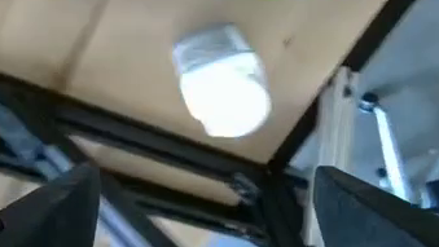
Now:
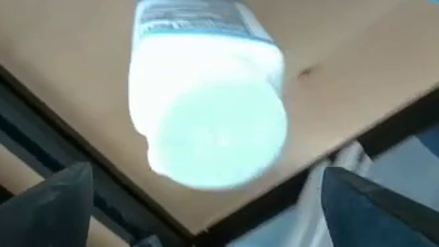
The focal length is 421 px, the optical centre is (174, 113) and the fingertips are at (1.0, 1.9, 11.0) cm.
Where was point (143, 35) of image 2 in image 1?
[184, 72]
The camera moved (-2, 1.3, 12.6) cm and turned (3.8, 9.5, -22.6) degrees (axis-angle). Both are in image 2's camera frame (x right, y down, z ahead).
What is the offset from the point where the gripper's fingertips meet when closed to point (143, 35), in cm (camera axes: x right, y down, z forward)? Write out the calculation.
Same point in image 1: (184, 72)
Lens distortion: small
Without the rotation = (184, 72) rotated by (-3.8, -9.5, 22.6) degrees = (125, 93)
Shift in y = 93 - 35 = 58 px
Pixels from centre = 93 - 113 = -20 px
Depth = (focal length × move down - pixels from centre × move ahead) / shift = (421 × 1.3 - (-20) × 12.6) / 58 = (547.3 - (-252)) / 58 = 799.3 / 58 = 13.8 cm
Right of the camera = (x - centre x) × depth / focal length = (143 - 174) × 13.8 / 421 = -1.0 cm
Down from the camera = (y - centre y) × depth / focal length = (35 - 113) × 13.8 / 421 = -2.6 cm
From the fingertips = (right, down, depth) - fingertips = (-1.0, -2.6, 13.8) - (1.0, 1.9, 11.0) = (-2.0, -4.5, 2.8) cm
Between the fingers? no
